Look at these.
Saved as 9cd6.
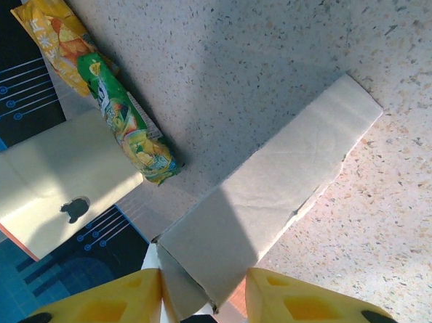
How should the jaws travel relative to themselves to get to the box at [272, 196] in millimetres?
right by 25, up by 18 and forward by 24

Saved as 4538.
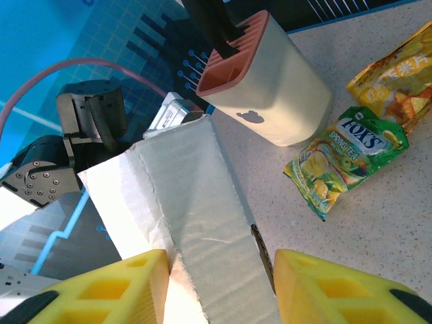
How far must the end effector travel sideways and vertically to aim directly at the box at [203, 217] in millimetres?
left by 6 and up by 15

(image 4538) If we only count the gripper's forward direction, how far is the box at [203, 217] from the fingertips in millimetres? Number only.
7

